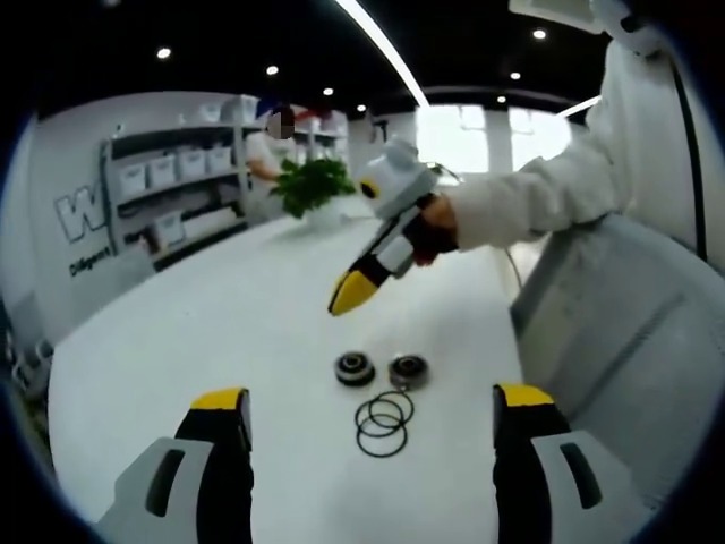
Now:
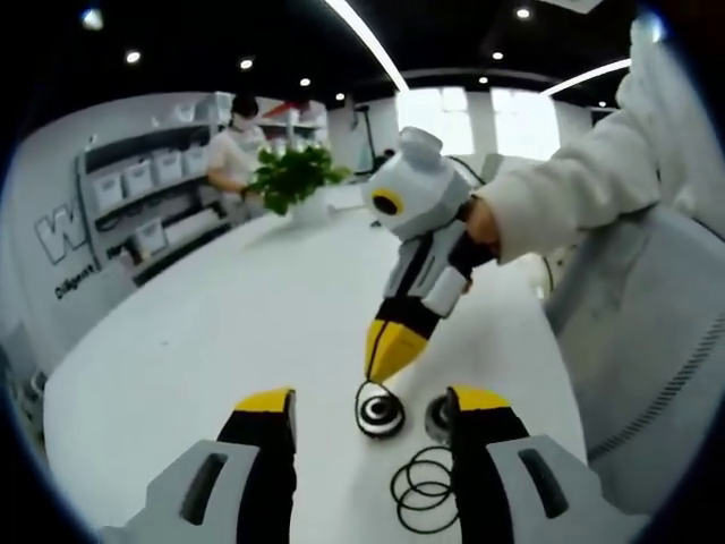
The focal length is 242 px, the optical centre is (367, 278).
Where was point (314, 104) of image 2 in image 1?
[336, 114]
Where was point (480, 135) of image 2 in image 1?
[496, 154]
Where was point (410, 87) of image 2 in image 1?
[430, 103]
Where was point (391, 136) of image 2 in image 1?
hidden
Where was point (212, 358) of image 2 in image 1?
[229, 325]
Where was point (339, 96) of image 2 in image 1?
[360, 108]
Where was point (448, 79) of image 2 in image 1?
[467, 97]
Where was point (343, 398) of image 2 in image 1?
[331, 354]
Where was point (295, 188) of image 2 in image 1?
[311, 195]
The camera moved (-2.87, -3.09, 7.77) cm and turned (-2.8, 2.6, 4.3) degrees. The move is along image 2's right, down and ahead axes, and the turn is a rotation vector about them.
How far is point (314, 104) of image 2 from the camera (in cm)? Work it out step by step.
Match in image 1: (336, 114)
Lens distortion: too large to triangulate
Estimated depth ~ 365.3 cm
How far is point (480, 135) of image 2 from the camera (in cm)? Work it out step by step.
Match in image 1: (496, 154)
Lens distortion: too large to triangulate
Estimated depth ~ 401.6 cm
